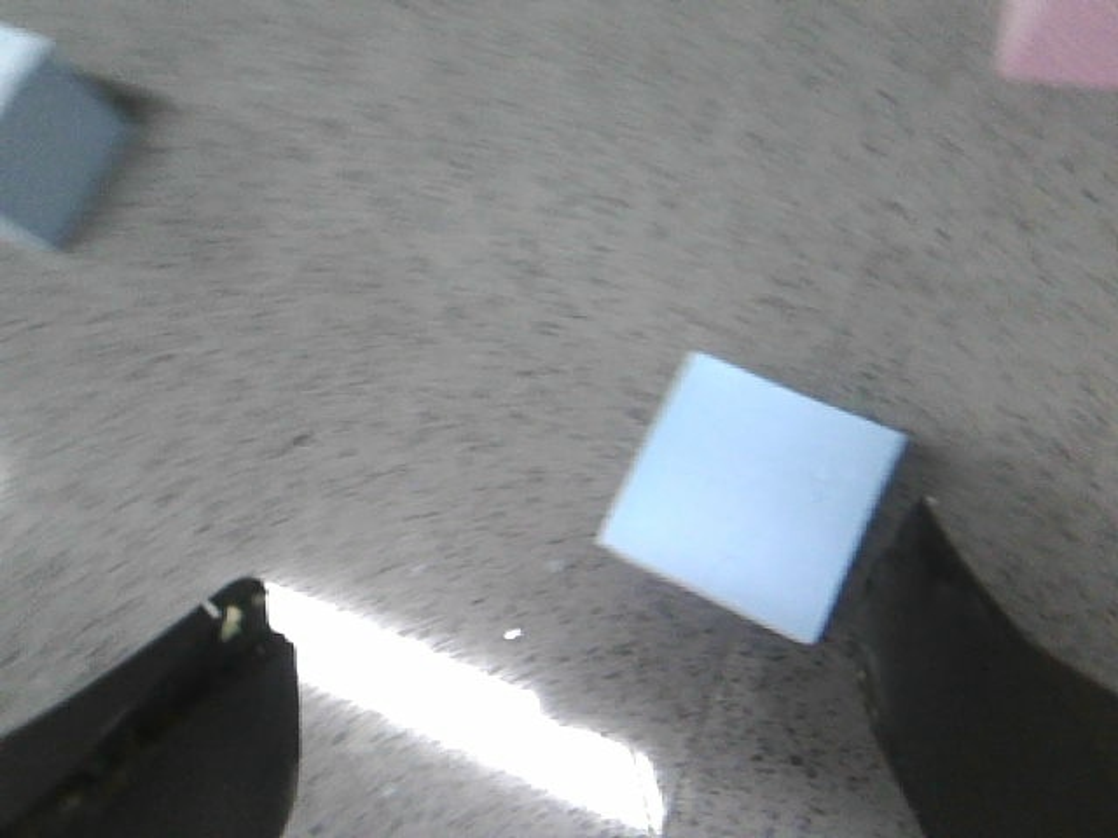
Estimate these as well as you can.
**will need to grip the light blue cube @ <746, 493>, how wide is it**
Approximately 6.0 centimetres.

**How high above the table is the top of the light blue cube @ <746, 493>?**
Approximately 5.8 centimetres.

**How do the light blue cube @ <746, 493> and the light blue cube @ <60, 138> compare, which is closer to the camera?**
The light blue cube @ <746, 493>.

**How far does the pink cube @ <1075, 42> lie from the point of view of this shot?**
Approximately 28.7 centimetres.

